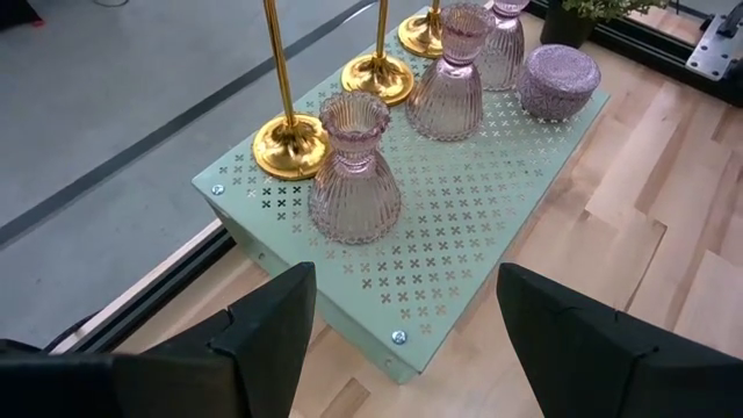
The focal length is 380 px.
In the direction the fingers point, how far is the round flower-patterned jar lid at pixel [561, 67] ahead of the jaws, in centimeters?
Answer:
~23.6 cm.
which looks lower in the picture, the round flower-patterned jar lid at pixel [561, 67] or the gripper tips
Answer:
The gripper tips.
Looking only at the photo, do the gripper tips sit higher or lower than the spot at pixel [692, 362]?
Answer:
Higher.
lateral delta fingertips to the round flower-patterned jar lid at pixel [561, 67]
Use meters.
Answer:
Right by 0.144 m.
